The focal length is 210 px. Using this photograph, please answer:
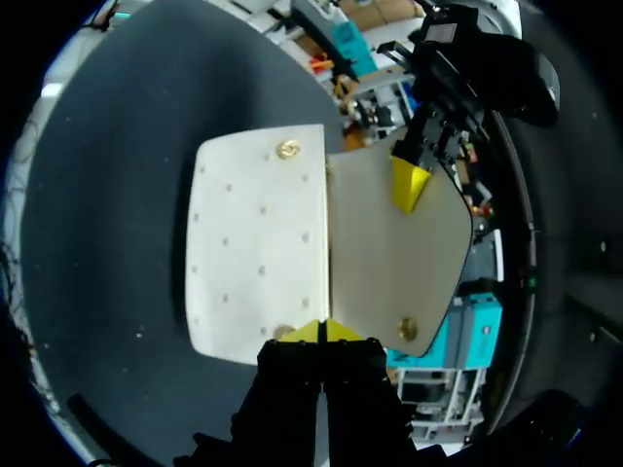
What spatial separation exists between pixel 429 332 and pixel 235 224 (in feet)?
0.55

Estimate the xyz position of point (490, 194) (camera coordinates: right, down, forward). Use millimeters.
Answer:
(2187, -625, 1977)

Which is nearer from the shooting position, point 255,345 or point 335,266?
point 255,345

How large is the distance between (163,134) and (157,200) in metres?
0.08

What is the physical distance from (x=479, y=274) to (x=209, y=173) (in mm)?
1324

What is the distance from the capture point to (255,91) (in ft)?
0.98

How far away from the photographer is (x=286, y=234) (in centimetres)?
15.2

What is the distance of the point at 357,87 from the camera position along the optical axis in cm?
271.4

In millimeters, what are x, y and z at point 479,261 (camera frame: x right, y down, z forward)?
(928, 113, 958)

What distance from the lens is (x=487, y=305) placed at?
71.0 centimetres

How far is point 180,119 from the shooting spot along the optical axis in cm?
18.2

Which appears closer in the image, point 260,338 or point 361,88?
point 260,338

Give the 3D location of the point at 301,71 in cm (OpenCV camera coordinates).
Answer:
(-6.0, -49.7, 44.8)

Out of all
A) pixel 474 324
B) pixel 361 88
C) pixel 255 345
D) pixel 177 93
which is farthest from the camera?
pixel 361 88

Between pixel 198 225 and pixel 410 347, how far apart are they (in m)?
0.20

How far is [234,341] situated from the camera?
14.4 centimetres

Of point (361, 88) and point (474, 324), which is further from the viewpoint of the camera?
point (361, 88)

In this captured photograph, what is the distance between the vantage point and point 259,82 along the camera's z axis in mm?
307

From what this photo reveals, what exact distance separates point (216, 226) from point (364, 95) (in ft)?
12.26

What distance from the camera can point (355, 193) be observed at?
0.613 ft

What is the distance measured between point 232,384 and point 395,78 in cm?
383.4

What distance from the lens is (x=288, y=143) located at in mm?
157

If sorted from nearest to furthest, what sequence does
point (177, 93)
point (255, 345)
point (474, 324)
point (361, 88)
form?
point (255, 345), point (177, 93), point (474, 324), point (361, 88)
